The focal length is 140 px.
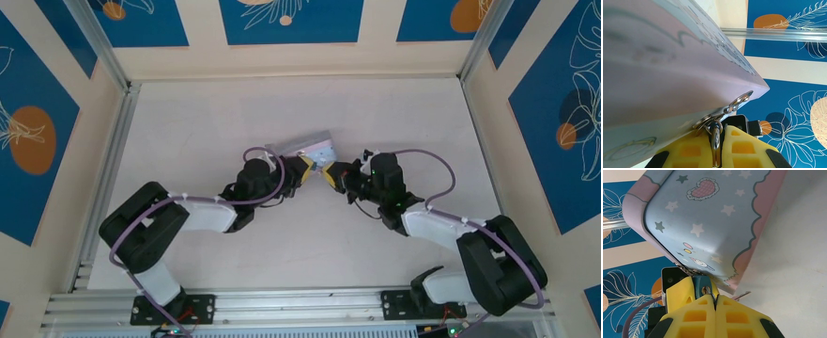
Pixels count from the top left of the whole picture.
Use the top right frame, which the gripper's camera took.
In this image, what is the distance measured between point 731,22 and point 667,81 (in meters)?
0.699

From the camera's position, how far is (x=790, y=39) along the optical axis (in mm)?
690

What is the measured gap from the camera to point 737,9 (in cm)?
58.8

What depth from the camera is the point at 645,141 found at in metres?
0.070

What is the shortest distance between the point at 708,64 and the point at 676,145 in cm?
4.2

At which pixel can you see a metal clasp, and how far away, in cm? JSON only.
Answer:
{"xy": [739, 101], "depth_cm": 10.2}

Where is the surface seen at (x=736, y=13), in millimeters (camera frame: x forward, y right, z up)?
(610, 94, 314)

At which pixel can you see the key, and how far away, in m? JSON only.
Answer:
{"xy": [715, 138], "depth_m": 0.070}

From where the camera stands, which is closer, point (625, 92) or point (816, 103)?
point (625, 92)

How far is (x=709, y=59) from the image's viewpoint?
6.9cm

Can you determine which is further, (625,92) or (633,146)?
(633,146)

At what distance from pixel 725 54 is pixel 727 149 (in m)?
0.055

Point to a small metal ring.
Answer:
(706, 122)

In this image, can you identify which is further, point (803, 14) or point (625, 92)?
point (803, 14)

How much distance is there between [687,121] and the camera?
0.253ft

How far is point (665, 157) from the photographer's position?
5.7cm

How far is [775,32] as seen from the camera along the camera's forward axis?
69.7 centimetres

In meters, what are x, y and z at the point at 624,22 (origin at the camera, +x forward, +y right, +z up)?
(0.039, -0.026, 0.018)

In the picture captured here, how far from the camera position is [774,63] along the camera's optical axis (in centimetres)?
68.3

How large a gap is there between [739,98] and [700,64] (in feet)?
0.158
